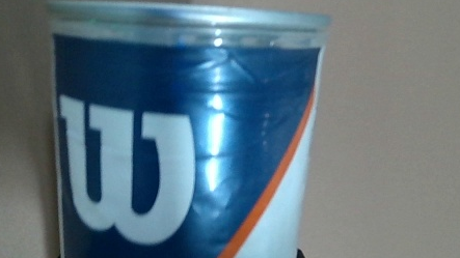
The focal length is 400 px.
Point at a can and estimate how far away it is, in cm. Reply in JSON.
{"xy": [186, 103], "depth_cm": 9.5}
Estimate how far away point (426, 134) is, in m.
0.253
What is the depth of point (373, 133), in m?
0.242
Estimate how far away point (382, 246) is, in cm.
25.2
